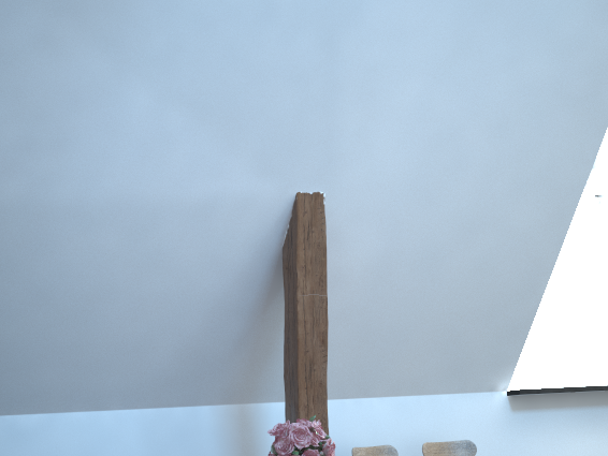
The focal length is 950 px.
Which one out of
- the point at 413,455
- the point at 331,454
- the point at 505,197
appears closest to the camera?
the point at 331,454

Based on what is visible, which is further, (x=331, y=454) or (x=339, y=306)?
(x=339, y=306)

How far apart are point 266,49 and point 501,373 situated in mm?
2494

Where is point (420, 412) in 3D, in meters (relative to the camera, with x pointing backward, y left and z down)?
(-5.30, -0.64, 1.02)

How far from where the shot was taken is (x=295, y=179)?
4.36 meters

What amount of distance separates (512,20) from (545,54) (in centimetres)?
26

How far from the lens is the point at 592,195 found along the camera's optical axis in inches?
461

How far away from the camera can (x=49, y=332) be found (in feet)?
13.9

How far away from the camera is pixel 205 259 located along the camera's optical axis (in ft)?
14.4

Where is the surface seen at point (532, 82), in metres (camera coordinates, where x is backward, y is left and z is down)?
(-4.59, -1.06, -0.68)

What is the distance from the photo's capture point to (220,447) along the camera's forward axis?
4.78 meters

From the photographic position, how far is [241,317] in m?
4.61

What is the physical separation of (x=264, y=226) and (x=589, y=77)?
171cm

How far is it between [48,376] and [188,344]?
682 mm

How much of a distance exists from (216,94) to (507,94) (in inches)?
56.3

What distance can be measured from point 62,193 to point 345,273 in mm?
1485

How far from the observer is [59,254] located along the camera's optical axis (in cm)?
408

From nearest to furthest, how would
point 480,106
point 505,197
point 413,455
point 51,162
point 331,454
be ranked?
point 331,454
point 51,162
point 480,106
point 505,197
point 413,455

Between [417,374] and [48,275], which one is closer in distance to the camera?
[48,275]

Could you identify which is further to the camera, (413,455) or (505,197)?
(413,455)

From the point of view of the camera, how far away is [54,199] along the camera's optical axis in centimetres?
395

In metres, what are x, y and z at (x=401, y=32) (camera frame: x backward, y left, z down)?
(-4.21, -0.42, -0.84)

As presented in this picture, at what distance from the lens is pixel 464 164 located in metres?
4.68
